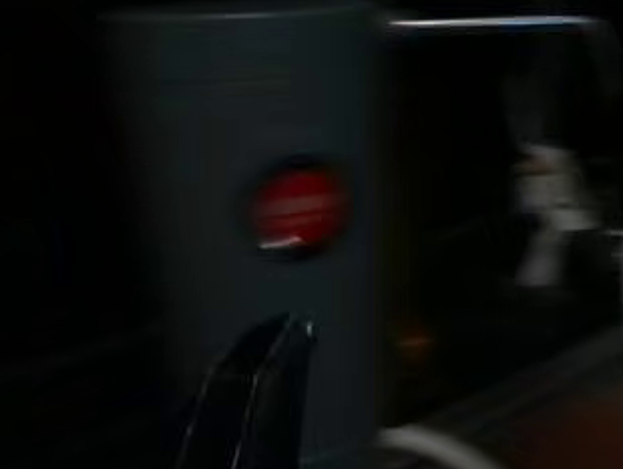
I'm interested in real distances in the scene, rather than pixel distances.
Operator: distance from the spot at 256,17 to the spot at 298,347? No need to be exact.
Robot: Approx. 26 cm.
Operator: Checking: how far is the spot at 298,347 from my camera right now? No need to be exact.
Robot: Approx. 10 cm.
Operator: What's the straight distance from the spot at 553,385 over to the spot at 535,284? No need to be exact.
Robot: Approx. 7 cm.
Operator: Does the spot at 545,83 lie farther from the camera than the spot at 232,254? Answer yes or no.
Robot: Yes.
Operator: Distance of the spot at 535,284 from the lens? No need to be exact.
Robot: Approx. 55 cm.
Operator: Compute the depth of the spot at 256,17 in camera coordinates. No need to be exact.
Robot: Approx. 34 cm.
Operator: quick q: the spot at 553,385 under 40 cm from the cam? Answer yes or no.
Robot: No.
